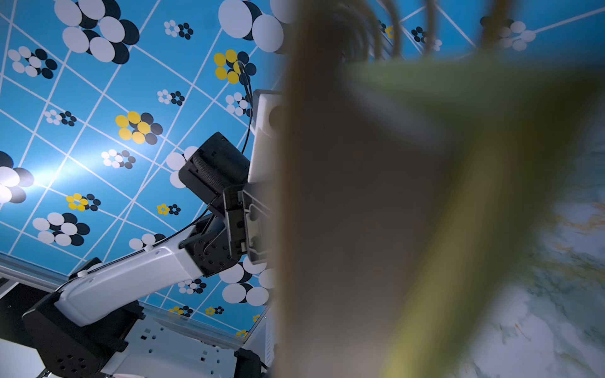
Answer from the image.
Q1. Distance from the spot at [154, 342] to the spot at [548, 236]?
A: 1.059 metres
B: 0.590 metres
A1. B

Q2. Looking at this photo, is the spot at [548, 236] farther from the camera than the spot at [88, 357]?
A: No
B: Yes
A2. A

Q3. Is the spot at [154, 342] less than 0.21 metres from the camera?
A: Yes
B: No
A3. B

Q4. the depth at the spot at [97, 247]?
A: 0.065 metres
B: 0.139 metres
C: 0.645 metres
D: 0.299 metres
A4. C

